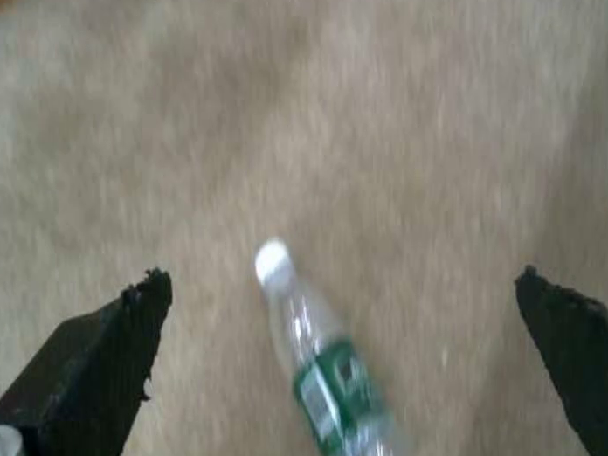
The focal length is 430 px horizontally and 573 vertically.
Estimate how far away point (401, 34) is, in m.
0.494
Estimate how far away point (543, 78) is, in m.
0.458
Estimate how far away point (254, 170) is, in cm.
44.8
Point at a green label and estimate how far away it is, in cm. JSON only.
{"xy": [337, 396], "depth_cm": 31.8}
